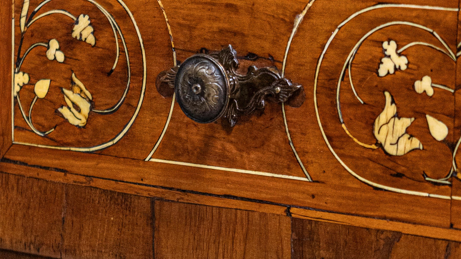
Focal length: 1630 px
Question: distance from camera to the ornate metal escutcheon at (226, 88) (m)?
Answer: Approximately 0.944 meters

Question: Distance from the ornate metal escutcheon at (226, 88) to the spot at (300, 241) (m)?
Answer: Approximately 0.101 meters

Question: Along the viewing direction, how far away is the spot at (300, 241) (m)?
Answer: Approximately 0.960 meters

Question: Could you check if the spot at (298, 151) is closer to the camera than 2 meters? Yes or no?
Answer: Yes

